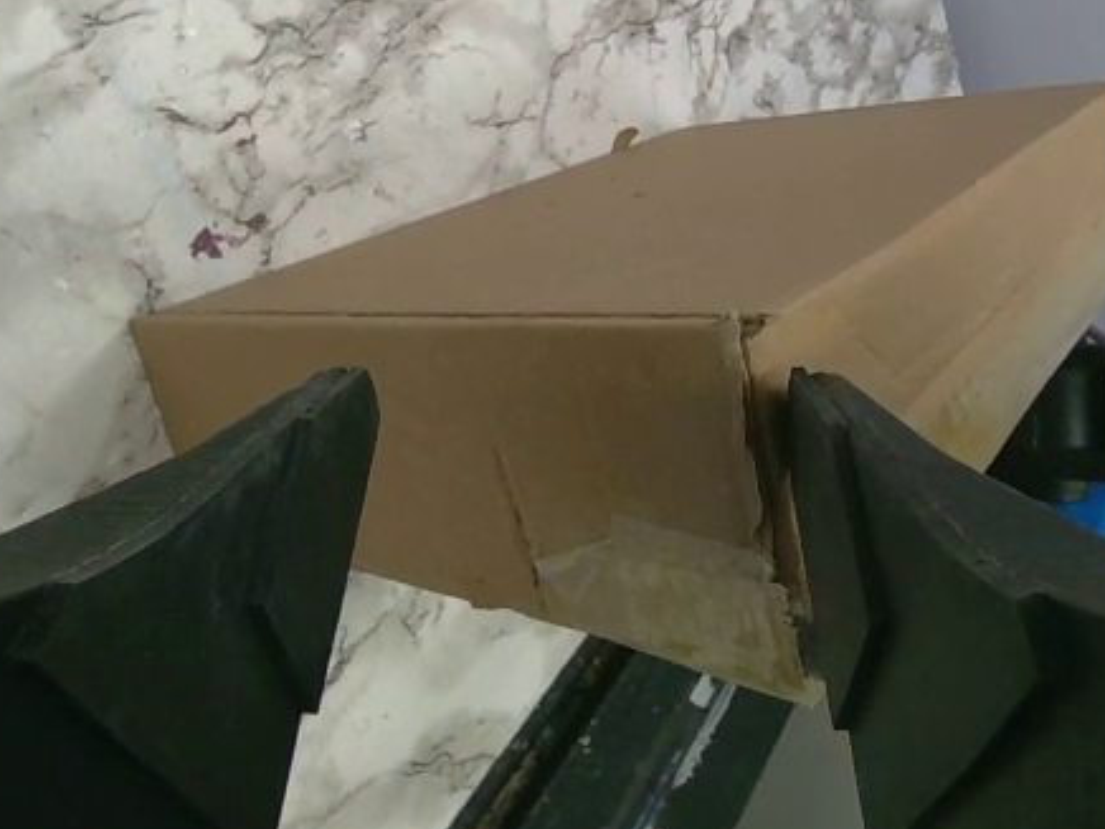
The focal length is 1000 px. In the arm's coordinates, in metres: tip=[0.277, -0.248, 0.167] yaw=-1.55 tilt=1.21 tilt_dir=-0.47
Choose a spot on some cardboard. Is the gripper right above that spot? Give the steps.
Cardboard: pixel (579, 340)
Going straight down, the gripper lands at: (106, 385)
Gap right in the picture ≈ 0.004 m
Gap up in the picture ≈ 0.008 m
Picture right, in the arm's axes = (cos(yaw), sin(yaw)) = (cos(-1.55), sin(-1.55)) = (0.021, -1.000)
Picture up, in the arm's axes = (-sin(yaw), cos(yaw)) = (1.000, 0.021)
Move = gap right × picture right + gap up × picture up = 0.004 × (0.021, -1.000) + 0.008 × (1.000, 0.021) = (0.008, -0.004) m
Target = tip + move = (0.277, -0.248) + (0.008, -0.004) = (0.285, -0.252) m
Length of the move = √(0.008² + (-0.004)²) = 0.009 m
Lined up (within 0.02 m)? 0.009 < 0.02, so yes
